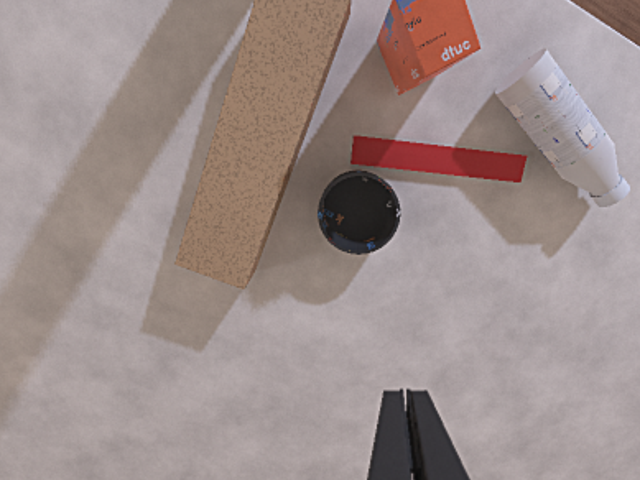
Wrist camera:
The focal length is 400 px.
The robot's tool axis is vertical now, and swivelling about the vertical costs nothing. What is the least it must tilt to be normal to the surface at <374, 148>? 0 deg.
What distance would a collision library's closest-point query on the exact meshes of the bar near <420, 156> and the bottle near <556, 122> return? 1.2 cm.
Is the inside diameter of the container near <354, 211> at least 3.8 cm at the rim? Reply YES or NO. YES.
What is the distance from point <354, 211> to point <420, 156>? 8.1 cm.
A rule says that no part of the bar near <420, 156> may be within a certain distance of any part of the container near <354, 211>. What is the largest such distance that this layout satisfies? 0.5 cm.
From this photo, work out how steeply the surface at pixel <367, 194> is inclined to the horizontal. 0 deg.
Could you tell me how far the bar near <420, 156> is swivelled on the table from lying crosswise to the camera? 5 deg.
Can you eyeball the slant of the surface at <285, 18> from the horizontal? 0 deg.
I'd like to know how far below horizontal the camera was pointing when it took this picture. 75 deg.
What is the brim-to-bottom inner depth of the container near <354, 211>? 3.5 cm.
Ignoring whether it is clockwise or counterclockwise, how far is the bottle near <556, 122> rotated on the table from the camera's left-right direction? 43 deg.
